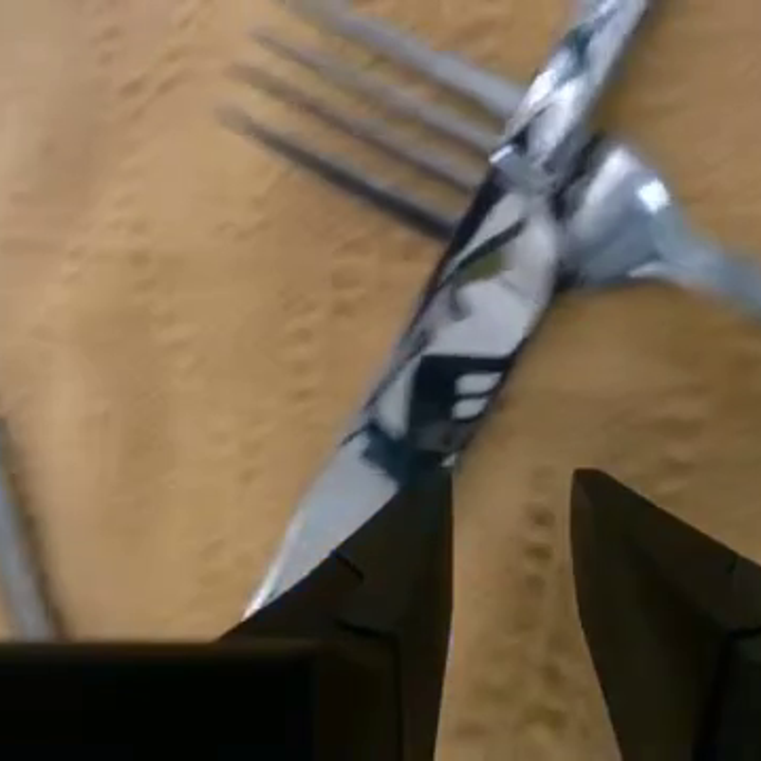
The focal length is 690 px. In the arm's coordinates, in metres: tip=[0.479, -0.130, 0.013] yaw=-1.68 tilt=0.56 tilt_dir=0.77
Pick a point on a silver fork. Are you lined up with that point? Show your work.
Silver fork: at (630, 242)
Going straight down, the gripper lands at: (530, 491)
Offset right in the image ≈ 0.016 m
Offset up in the image ≈ 0.039 m
Image right, in the arm's axes = (cos(yaw), sin(yaw)) = (cos(-1.68), sin(-1.68)) = (-0.109, -0.994)
Image up, in the arm's axes = (-sin(yaw), cos(yaw)) = (0.994, -0.109)
Move = offset right × image right + offset up × image up = 0.016 × (-0.109, -0.994) + 0.039 × (0.994, -0.109) = (0.037, -0.020) m
New position = tip + move = (0.479, -0.130) + (0.037, -0.020) = (0.516, -0.150) m
Distance to move = √(0.037² + (-0.020)²) = 0.042 m
Lined up (within 0.02 m)? 0.042 ≥ 0.02, so no
